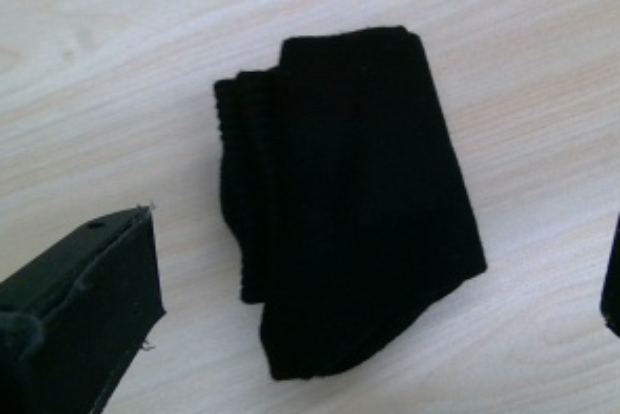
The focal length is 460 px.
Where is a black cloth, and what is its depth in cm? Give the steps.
Location: (345, 204)
Opposite edges: (292, 38), (384, 344)
Size in pixels = √((384 − 292)² + (344 − 38)²) = 320 px
Actual size ≈ 10.8 cm
Depth = focal length × actual size / size in pixels = 460 × 10.8 / 320 = 15.5 cm
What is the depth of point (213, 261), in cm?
16.6
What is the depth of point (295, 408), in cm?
16.4
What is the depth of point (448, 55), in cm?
17.8
